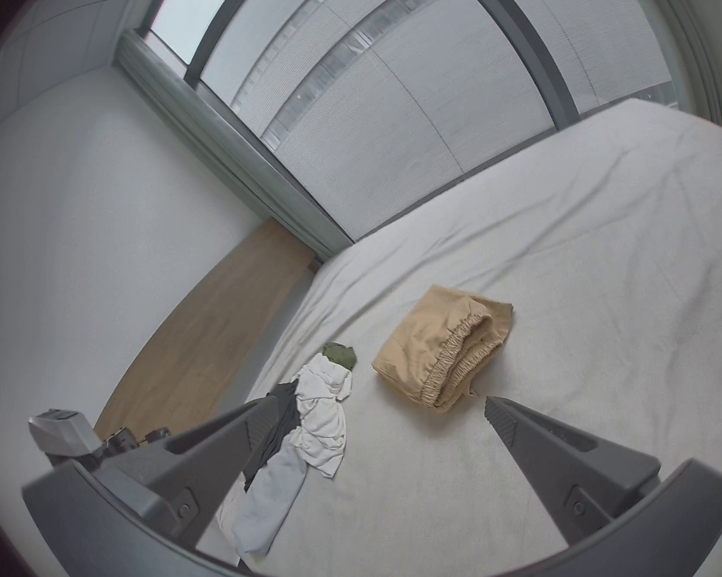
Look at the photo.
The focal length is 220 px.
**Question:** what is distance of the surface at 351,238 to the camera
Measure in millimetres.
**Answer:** 1441

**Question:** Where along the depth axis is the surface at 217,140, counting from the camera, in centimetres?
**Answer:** 103.4

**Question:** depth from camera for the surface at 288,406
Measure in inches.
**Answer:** 22.7

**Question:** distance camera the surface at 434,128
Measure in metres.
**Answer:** 0.897

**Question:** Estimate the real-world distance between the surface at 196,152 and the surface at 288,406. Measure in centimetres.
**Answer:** 158.4

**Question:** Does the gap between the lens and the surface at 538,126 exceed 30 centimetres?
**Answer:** yes

